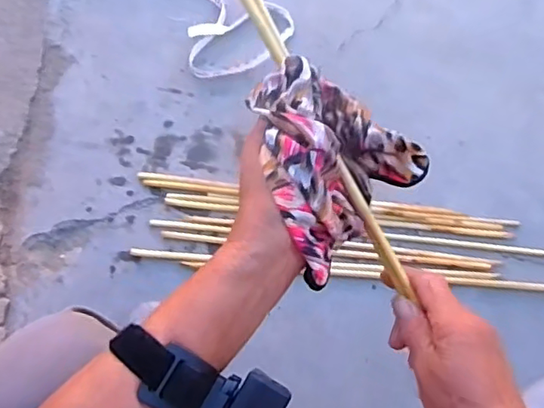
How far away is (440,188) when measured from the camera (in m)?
0.868

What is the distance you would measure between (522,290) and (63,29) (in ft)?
2.617

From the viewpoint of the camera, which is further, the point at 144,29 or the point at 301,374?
the point at 144,29

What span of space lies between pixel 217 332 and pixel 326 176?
0.375ft

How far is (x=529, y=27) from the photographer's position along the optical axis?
953 millimetres

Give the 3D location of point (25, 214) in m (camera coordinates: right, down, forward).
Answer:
(-0.361, 0.017, 0.832)

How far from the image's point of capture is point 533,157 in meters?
0.874

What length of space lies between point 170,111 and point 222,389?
619mm

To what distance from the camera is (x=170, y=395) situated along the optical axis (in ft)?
1.006

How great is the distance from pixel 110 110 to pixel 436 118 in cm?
50.3

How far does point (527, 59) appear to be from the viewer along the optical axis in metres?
0.929

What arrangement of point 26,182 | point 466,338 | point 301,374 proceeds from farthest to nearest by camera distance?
point 26,182 > point 301,374 > point 466,338

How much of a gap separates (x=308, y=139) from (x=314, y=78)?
0.051 metres

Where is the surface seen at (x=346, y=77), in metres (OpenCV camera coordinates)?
(0.117, -0.197, 0.918)

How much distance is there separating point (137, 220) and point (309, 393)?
0.342 m

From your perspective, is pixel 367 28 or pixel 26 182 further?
pixel 367 28

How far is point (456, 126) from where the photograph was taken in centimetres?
89.6

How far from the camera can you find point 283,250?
341 mm

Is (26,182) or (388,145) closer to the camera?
(388,145)

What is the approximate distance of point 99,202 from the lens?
0.830m

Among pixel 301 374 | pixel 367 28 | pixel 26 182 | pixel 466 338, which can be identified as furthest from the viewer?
pixel 367 28

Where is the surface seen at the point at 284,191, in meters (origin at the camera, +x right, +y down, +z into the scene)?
(0.007, -0.007, 0.337)

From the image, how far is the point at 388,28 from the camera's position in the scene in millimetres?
947
